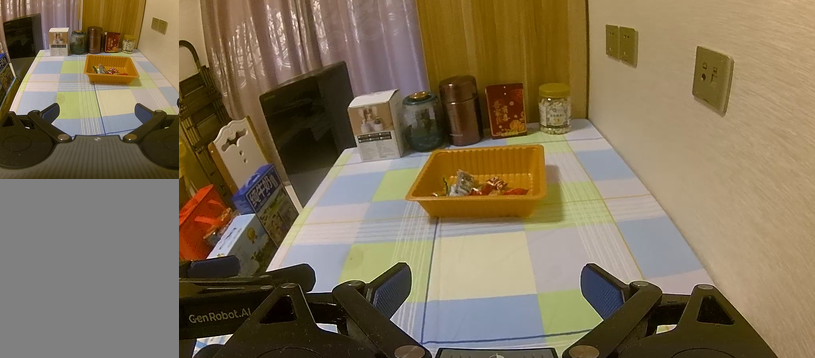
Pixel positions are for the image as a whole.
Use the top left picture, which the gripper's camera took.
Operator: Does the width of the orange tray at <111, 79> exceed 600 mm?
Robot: No
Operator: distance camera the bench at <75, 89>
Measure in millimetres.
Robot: Around 525 mm.
